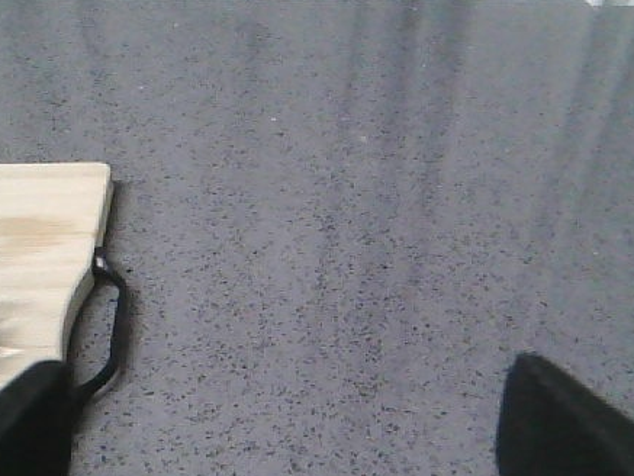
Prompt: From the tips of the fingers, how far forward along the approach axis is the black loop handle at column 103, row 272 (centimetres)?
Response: Approx. 25.7 centimetres

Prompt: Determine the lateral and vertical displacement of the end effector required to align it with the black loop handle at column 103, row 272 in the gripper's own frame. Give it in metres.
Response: 0.103 metres to the left / 0.096 metres down

